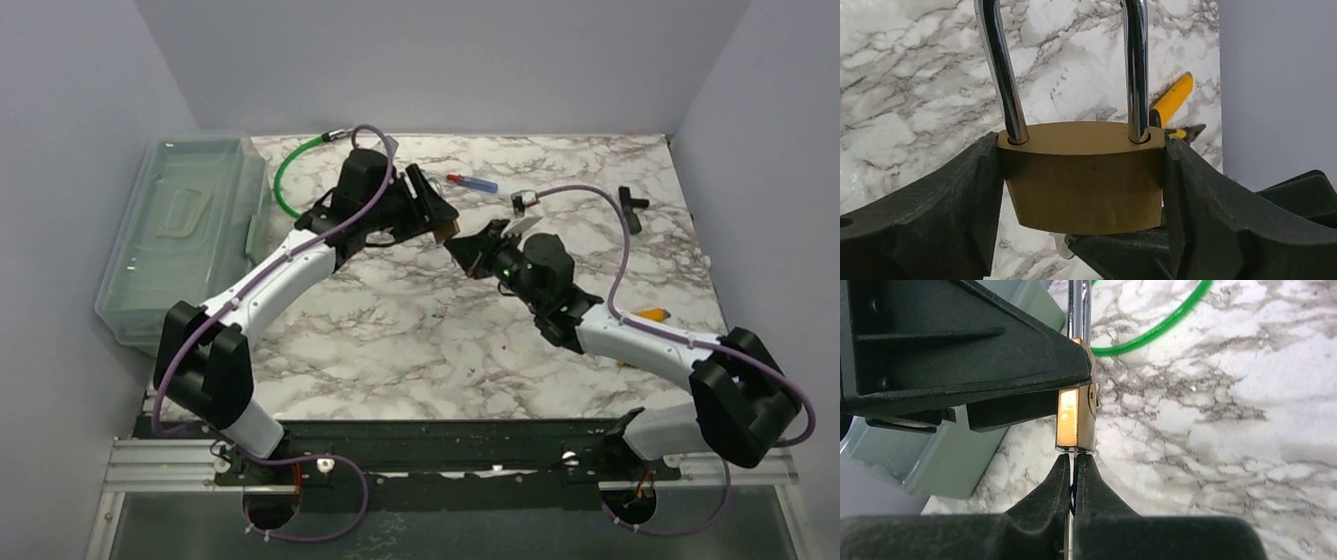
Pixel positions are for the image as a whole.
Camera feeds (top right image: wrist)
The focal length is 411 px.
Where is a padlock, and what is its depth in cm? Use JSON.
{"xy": [1080, 190], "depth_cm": 13.5}
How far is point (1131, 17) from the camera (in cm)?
11.3
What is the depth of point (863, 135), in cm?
28.7
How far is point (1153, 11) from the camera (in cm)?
55.0
